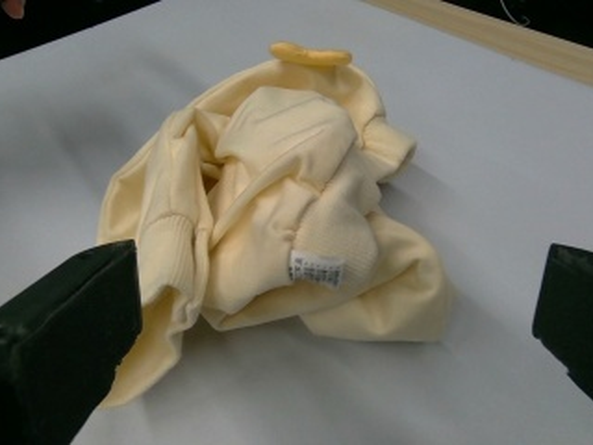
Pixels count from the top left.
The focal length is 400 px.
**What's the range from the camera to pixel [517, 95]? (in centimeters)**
It's roughly 31.5 cm from the lens.

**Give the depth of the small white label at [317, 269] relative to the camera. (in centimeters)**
Close to 13.5 cm.

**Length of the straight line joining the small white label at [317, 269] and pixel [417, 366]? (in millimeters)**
About 92 mm.

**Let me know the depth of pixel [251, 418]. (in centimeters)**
Roughly 18.4 cm from the viewpoint.

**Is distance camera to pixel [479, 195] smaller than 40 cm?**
Yes

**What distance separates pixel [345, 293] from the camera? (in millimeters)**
It's roughly 175 mm from the lens.

